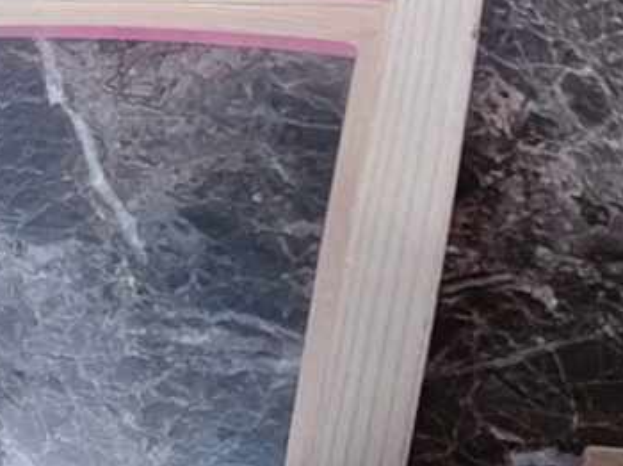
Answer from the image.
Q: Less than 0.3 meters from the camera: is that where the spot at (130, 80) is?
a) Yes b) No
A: a)
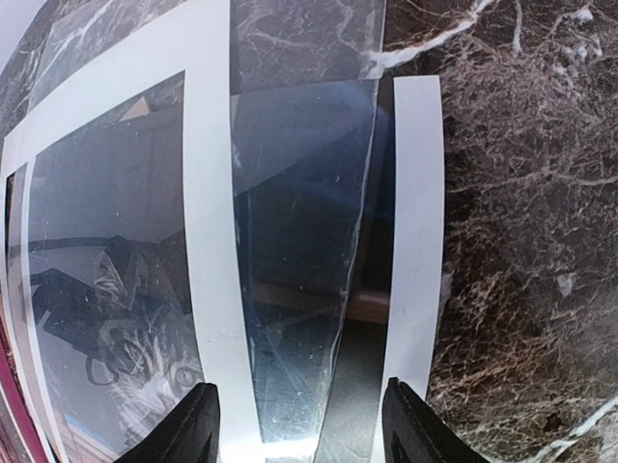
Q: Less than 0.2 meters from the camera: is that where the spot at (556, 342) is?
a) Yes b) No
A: a)
